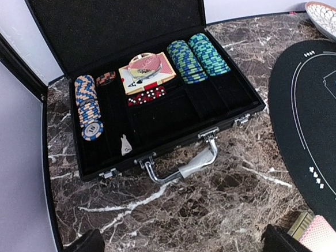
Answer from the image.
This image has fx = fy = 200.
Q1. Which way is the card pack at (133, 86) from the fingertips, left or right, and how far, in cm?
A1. Left: 8.0 centimetres

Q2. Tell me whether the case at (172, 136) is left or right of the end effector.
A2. Left

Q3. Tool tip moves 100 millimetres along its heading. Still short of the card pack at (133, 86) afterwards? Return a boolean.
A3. True

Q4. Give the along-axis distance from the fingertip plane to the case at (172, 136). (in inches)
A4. 7.2 inches

